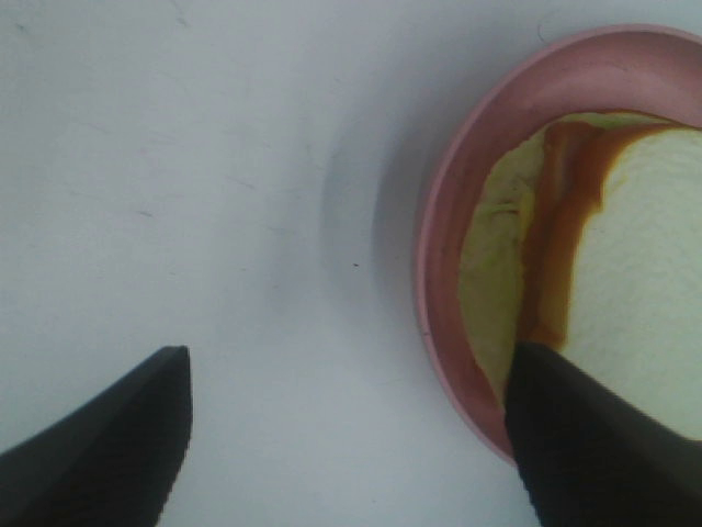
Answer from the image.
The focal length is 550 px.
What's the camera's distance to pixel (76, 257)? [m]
0.232 metres

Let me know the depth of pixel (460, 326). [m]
0.253 metres

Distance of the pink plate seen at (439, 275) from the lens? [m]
0.249 metres

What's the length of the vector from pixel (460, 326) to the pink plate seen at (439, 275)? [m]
0.026 metres

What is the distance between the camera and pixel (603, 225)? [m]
0.218 metres

